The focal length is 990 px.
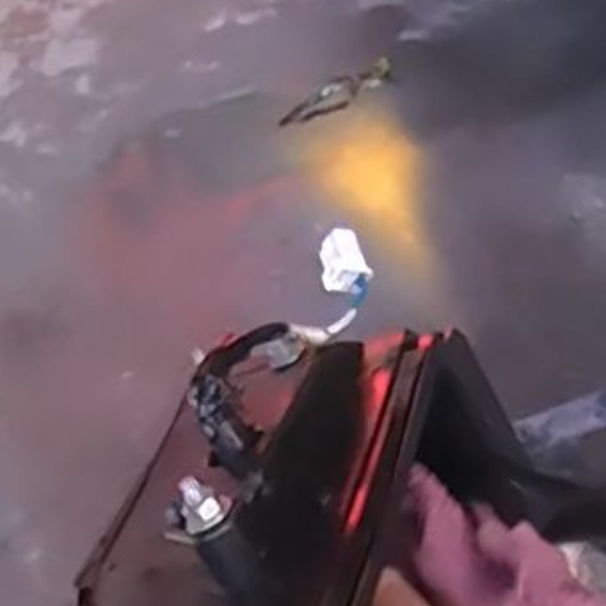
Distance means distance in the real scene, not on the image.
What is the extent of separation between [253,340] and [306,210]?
3.517 ft

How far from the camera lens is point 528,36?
1.605 meters

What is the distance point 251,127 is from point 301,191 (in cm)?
17.0

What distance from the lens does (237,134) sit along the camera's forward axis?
59.59 inches

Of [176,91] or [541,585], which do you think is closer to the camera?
[541,585]

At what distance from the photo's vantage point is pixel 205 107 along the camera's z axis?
1570mm

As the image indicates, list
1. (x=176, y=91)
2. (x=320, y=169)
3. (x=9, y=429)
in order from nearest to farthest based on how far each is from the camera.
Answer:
(x=9, y=429) < (x=320, y=169) < (x=176, y=91)

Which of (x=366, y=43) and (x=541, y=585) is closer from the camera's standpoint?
(x=541, y=585)

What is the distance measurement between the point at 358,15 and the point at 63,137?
537mm

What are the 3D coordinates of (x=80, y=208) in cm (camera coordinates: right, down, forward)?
(-31.6, -13.4, 142.0)

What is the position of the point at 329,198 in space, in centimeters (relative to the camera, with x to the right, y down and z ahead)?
(3.7, -14.7, 139.2)

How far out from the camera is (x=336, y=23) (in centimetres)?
166.8

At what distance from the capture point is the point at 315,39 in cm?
163.9

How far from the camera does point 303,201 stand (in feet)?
4.561

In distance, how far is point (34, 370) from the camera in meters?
1.242

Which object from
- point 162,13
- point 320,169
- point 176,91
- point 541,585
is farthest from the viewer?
point 162,13

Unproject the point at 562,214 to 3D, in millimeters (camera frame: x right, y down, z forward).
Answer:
(335, -115, 1277)

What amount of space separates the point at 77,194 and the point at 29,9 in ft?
1.717

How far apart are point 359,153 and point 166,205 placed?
290 millimetres

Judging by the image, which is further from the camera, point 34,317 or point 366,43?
point 366,43

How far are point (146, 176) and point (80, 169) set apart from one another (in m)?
0.100

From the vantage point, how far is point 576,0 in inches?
65.04

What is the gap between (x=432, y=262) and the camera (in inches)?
49.54
